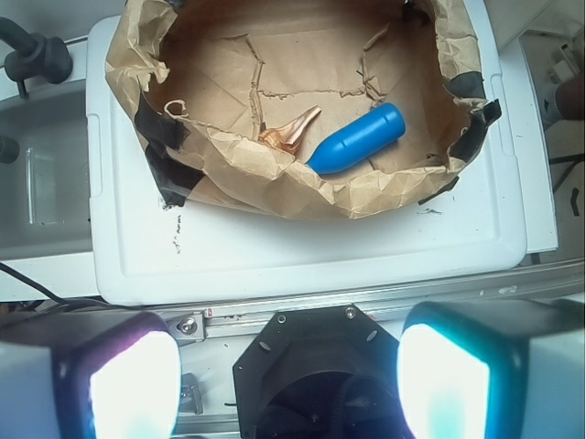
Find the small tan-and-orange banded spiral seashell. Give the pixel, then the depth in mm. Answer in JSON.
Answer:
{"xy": [288, 131], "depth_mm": 270}

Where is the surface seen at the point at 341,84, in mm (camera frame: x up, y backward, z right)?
(135, -288, 61)

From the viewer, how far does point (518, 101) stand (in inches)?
11.26

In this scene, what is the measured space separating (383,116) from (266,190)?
0.138 m

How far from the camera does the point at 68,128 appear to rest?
30.0cm

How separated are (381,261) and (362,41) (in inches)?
8.38

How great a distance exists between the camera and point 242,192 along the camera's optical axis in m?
0.192

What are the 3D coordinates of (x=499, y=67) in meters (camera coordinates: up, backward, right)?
(0.157, -0.279, 0.221)

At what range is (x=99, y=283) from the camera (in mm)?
285

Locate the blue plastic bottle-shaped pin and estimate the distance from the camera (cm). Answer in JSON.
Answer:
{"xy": [356, 140], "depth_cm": 25.7}

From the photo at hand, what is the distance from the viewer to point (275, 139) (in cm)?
25.9

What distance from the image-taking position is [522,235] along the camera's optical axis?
276 millimetres

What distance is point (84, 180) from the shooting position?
0.972 ft

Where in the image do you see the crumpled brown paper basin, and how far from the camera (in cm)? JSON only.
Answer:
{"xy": [276, 187], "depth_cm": 17.8}

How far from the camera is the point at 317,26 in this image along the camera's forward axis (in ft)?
0.945

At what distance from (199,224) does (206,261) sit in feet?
0.116

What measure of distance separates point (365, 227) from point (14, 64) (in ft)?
1.282
